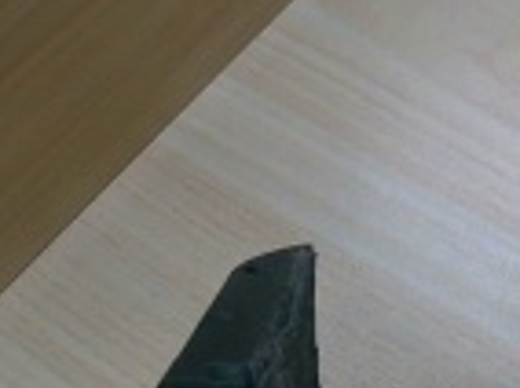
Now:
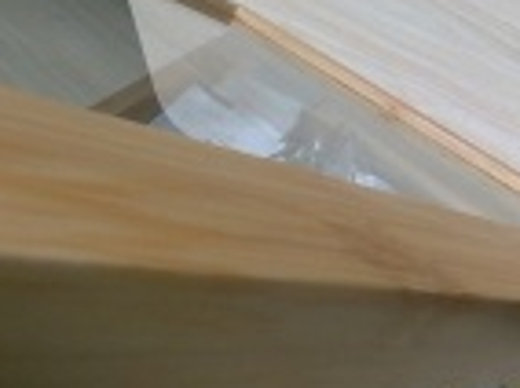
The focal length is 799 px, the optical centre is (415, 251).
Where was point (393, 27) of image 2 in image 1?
out of view
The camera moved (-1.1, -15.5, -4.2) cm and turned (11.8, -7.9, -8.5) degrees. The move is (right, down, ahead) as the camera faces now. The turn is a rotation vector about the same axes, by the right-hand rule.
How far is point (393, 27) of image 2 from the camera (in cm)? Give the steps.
Same point in image 1: out of view, so can't triangulate
Estimated depth ≈ 44.8 cm
